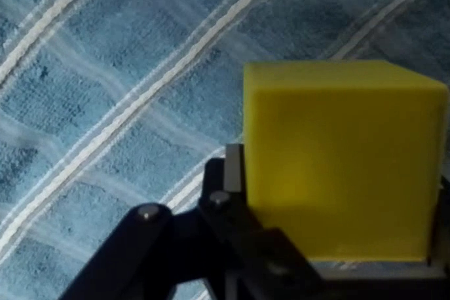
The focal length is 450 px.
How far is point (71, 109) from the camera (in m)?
0.22
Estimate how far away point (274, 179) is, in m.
0.12
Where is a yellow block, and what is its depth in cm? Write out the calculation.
Pixel: (346, 118)
Opposite edges: (244, 160), (441, 160)
Apparent size = 441 - 244 = 197 px
Physical size ~ 5.2 cm
Distance = focal length * physical size / apparent size = 450 * 5.2 / 197 = 11.9 cm
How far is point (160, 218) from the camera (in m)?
0.12
